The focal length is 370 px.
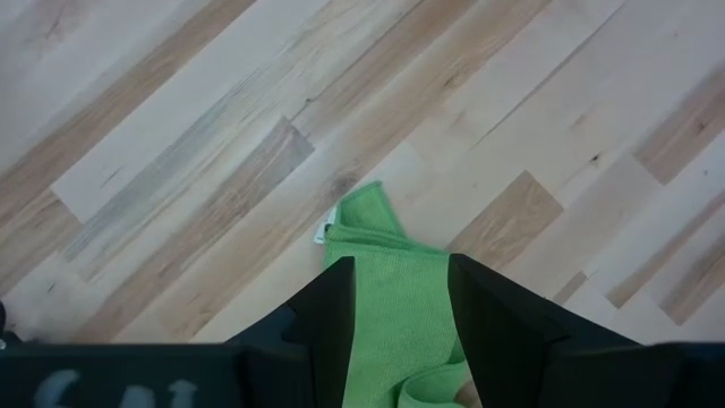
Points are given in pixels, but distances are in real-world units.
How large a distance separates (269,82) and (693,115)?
0.358 metres

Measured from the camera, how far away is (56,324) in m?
0.298

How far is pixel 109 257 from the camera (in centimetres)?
30.1

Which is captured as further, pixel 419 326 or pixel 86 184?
pixel 86 184

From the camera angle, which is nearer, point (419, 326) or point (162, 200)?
point (419, 326)

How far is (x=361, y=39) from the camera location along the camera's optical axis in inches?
12.24

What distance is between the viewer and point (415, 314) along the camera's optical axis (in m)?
0.280

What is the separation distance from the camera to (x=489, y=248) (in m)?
0.299

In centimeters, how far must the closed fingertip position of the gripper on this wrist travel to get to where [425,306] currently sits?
18.5

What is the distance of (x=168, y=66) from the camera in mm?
311

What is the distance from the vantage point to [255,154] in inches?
12.03

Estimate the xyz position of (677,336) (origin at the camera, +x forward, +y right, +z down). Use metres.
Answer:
(0.293, 0.252, 0.104)

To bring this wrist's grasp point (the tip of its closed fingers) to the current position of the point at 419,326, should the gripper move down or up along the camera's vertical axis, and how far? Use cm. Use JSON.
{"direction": "down", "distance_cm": 7.1}

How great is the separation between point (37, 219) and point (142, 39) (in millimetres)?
175

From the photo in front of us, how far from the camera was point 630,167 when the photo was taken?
30.2cm

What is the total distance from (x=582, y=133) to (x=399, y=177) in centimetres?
15.8

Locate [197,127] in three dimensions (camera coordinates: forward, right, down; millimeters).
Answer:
(307, -142, -68)

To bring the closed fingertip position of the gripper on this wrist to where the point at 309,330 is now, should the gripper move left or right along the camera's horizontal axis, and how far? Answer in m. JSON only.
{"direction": "left", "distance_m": 0.020}

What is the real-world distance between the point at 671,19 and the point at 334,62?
0.289 m

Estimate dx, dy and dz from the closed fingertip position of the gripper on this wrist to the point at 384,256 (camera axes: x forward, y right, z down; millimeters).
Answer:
(173, 4, 18)

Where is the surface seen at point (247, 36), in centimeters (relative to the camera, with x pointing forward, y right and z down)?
(31.2, -10.1, -14.6)

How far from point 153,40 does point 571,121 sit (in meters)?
0.362

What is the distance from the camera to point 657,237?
0.979 feet

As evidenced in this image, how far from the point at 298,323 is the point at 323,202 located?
0.240m
